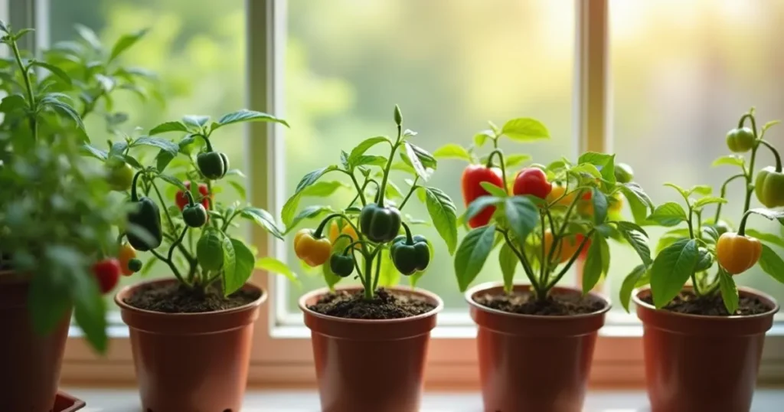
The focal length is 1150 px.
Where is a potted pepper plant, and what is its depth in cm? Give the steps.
Location: (194, 267)
Edges: (183, 119), (194, 411)
Apparent size = sqrt((194 - 183)**2 + (411 - 119)**2) = 292 px
Physical size ~ 27.5 cm
Distance = focal length * physical size / apparent size = 1150 * 27.5 / 292 = 108.3 cm
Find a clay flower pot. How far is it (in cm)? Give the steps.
Location: (191, 354)
Edges: (132, 344), (248, 364)
Apparent size = sqrt((248 - 132)**2 + (364 - 344)**2) = 118 px
Physical size ~ 11.1 cm
Distance = focal length * physical size / apparent size = 1150 * 11.1 / 118 = 108.2 cm
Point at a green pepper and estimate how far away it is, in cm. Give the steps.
Location: (144, 220)
Edges: (136, 172), (149, 250)
Apparent size = sqrt((149 - 136)**2 + (250 - 172)**2) = 79 px
Physical size ~ 6.8 cm
Distance = focal length * physical size / apparent size = 1150 * 6.8 / 79 = 99.0 cm
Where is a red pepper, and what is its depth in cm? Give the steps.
Location: (478, 191)
Edges: (478, 227), (481, 165)
Apparent size = sqrt((481 - 478)**2 + (227 - 165)**2) = 62 px
Physical size ~ 6.0 cm
Distance = focal length * physical size / apparent size = 1150 * 6.0 / 62 = 111.3 cm
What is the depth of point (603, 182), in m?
1.066
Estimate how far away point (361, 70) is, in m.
1.296
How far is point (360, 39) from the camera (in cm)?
129.3
